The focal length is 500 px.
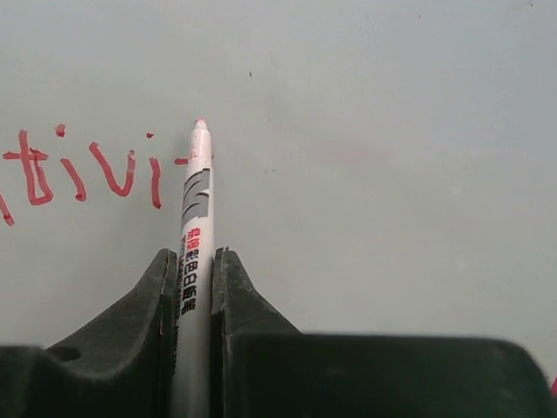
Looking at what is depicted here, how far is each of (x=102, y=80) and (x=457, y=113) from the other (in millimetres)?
153

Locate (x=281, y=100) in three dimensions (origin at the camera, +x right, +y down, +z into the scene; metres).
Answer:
(0.001, -0.045, 0.211)

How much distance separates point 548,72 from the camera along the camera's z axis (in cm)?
23.0

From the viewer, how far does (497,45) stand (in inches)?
8.62

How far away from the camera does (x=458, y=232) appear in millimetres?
265

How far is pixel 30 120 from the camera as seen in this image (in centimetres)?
19.4

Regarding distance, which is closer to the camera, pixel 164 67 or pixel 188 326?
pixel 188 326

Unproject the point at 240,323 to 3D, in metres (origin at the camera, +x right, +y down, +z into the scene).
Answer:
(-0.007, 0.020, 0.089)

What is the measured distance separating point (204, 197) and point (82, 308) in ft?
0.422

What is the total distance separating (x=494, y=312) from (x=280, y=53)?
19.7 centimetres

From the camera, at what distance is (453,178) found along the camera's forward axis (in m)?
0.248

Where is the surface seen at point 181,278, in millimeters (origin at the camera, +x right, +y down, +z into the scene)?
(-25, 18, 129)

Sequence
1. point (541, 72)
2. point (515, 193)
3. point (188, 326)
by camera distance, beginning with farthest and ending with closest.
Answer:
point (515, 193), point (541, 72), point (188, 326)

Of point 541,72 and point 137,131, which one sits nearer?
point 137,131

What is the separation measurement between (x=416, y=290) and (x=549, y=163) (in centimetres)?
9.0

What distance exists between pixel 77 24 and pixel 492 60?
0.560 ft

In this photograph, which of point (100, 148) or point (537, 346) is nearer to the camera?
point (100, 148)

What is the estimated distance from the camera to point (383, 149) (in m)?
0.232

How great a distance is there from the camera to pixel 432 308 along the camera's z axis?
0.288m

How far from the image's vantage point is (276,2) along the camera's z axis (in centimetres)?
19.1

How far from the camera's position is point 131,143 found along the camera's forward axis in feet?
0.679

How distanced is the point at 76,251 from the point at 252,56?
120 millimetres

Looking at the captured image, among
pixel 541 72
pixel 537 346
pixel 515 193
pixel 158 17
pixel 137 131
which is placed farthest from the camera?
pixel 537 346
